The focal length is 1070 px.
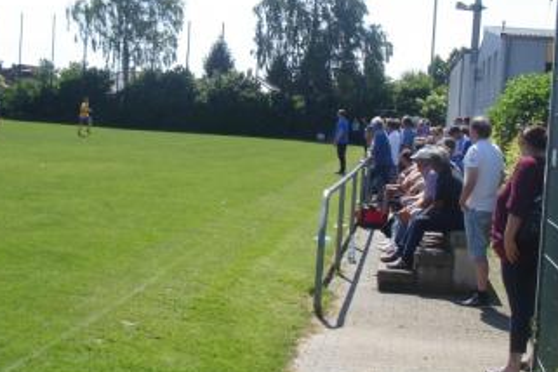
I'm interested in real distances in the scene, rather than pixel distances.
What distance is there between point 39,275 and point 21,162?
16218mm

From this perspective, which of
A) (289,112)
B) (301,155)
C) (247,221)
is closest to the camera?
(247,221)

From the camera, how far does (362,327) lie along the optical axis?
345 inches

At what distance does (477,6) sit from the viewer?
81.4ft

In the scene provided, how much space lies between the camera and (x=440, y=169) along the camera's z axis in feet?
36.1

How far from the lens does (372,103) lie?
69015mm

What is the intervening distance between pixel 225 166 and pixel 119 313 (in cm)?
2091

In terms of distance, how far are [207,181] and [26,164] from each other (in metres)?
4.98

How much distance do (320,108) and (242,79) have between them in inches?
214

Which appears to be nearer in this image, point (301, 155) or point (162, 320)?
point (162, 320)

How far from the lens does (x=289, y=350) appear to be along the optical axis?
7746mm

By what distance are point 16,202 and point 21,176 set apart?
525 centimetres

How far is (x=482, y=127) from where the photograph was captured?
32.4ft

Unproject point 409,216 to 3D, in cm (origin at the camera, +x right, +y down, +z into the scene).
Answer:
(143, 33, 1170)

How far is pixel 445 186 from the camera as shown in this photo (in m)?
11.2

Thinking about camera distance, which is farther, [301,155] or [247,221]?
[301,155]

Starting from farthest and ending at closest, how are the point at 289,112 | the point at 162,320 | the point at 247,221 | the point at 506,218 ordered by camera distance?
1. the point at 289,112
2. the point at 247,221
3. the point at 162,320
4. the point at 506,218

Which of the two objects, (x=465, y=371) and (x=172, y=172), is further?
(x=172, y=172)

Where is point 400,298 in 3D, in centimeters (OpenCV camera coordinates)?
(117, 108, 1032)

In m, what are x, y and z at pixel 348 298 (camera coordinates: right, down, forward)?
(0.66, 1.07, 10.16)

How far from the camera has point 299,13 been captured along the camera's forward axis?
7225 centimetres

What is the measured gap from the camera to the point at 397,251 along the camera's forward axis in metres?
11.5

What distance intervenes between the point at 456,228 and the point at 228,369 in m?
4.70
